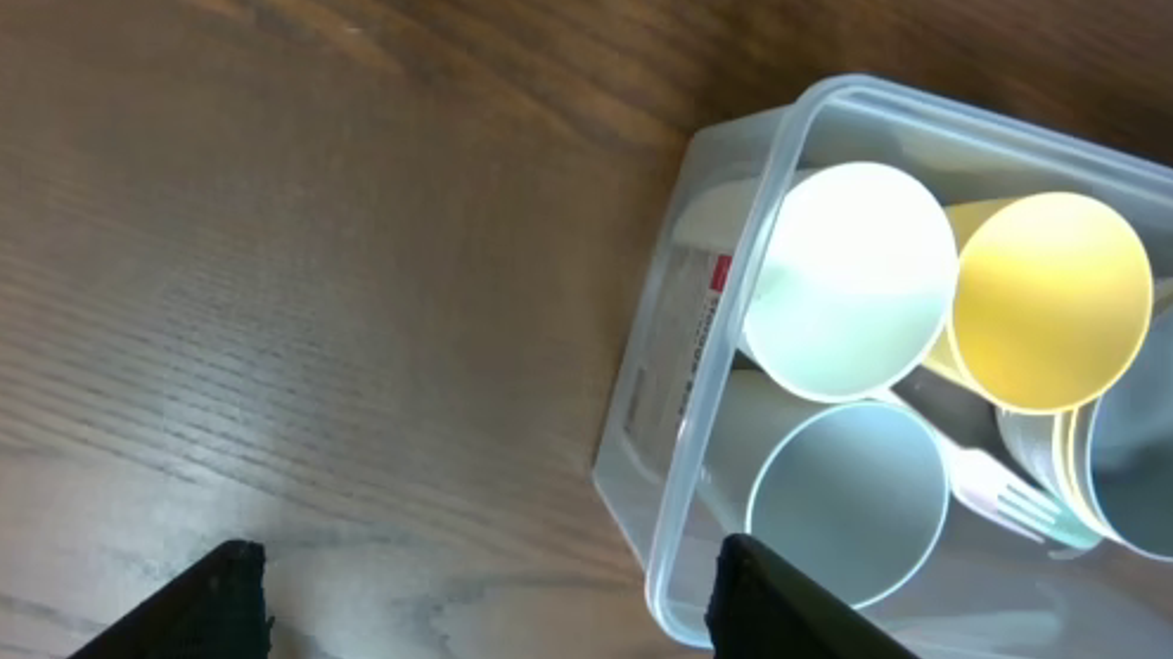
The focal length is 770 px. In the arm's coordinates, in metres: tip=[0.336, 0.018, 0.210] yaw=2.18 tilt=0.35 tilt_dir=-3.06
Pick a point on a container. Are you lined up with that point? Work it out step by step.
Container: pixel (648, 498)
Spot straight below the gripper: (370, 305)
Gap right in the image ≈ 0.090 m
Gap up in the image ≈ -0.058 m
Image right, in the arm's axes = (cos(yaw), sin(yaw)) = (cos(2.18), sin(2.18)) = (-0.572, 0.820)
Image up, in the arm's axes = (-sin(yaw), cos(yaw)) = (-0.820, -0.572)
Move = gap right × image right + gap up × image up = 0.090 × (-0.572, 0.820) + (-0.058) × (-0.820, -0.572) = (-0.004, 0.107) m
Goal = tip + move = (0.336, 0.018) + (-0.004, 0.107) = (0.332, 0.125) m
Length of the move = √((-0.004)² + 0.107²) = 0.107 m
Lined up (within 0.02 m)? 0.107 ≥ 0.02, so no
